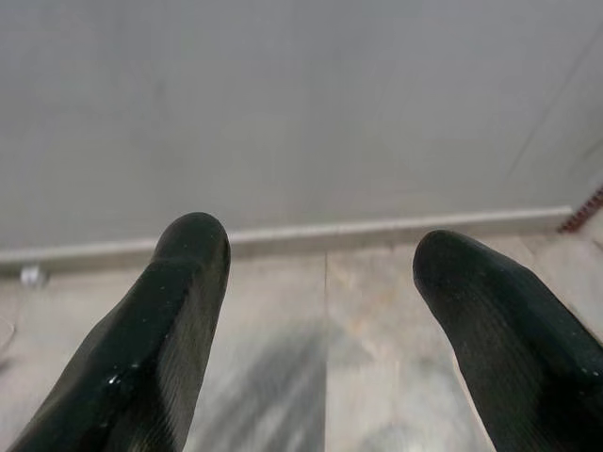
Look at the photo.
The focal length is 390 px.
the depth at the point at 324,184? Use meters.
0.78 m
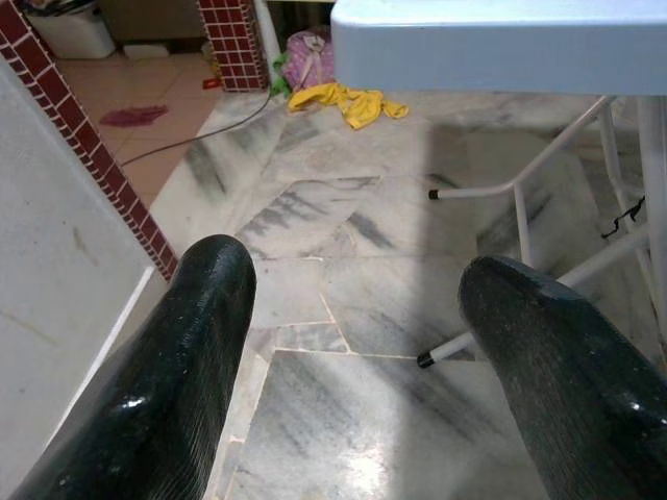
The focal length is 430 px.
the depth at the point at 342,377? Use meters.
0.86 m
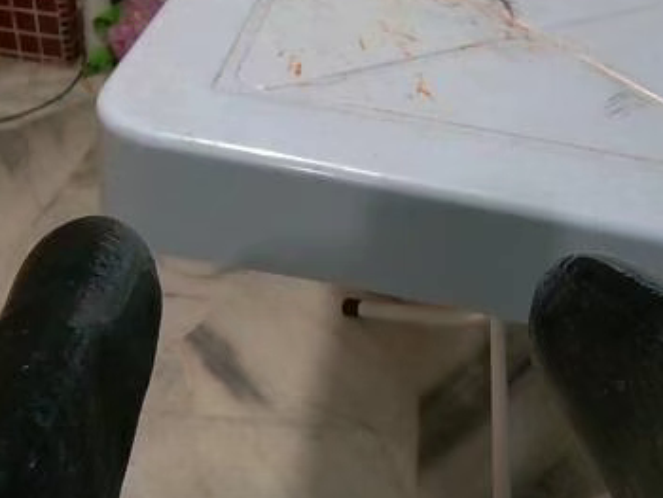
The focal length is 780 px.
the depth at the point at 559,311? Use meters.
0.10 m
